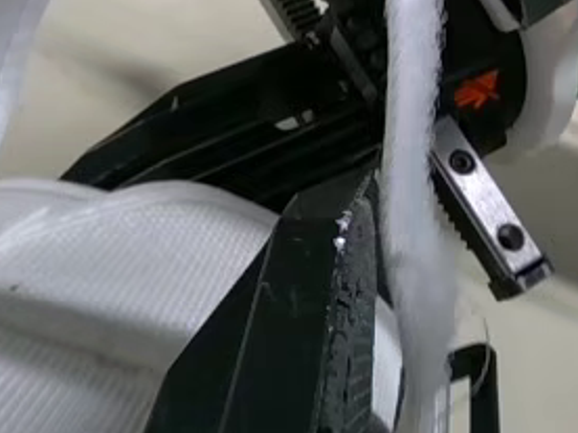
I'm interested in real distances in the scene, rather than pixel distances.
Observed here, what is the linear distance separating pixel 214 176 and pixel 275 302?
10.4 cm

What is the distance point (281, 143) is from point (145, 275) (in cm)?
6.8

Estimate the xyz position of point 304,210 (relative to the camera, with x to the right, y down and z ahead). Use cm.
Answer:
(0.2, -0.1, 8.4)

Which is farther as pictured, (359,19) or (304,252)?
(359,19)

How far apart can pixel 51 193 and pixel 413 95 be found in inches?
2.40

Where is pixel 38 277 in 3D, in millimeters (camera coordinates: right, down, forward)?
(-30, 7, 109)

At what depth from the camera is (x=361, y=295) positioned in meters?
0.082

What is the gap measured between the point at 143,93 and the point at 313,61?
0.080 metres

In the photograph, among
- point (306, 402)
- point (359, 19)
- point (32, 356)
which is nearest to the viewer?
point (306, 402)

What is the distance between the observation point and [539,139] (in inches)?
7.67

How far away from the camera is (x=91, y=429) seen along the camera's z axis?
0.096 meters

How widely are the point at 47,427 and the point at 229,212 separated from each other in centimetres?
5.6

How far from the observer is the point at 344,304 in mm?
75

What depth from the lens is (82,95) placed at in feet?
0.790

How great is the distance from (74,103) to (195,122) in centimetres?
7.4

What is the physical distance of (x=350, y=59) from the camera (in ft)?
0.574

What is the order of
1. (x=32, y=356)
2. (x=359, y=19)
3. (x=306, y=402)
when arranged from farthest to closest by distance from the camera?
(x=359, y=19) → (x=32, y=356) → (x=306, y=402)

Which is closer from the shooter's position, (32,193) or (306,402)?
(306,402)

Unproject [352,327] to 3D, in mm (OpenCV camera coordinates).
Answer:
(6, 10, 76)

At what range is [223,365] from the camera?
6.8 cm

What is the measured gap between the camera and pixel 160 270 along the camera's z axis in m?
0.118

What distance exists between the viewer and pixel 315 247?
3.02 inches
